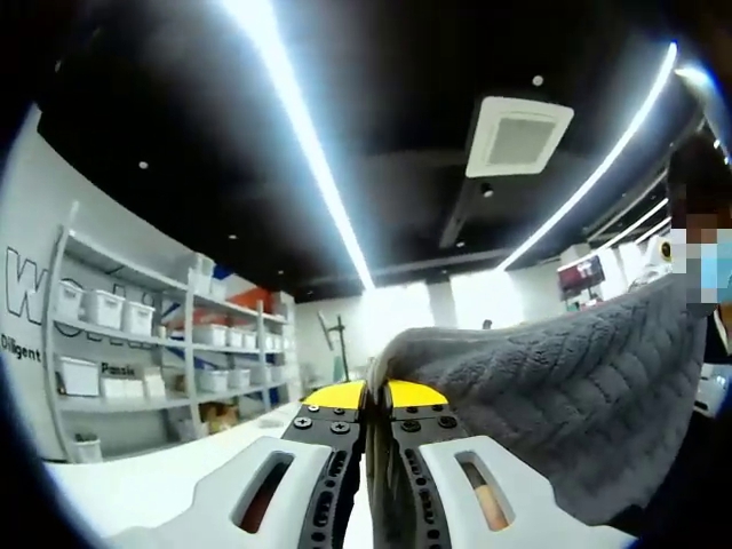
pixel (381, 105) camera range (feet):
5
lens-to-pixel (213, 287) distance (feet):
8
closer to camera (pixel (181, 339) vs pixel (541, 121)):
pixel (541, 121)
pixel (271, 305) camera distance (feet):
15
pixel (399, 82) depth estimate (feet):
4
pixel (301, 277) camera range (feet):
15
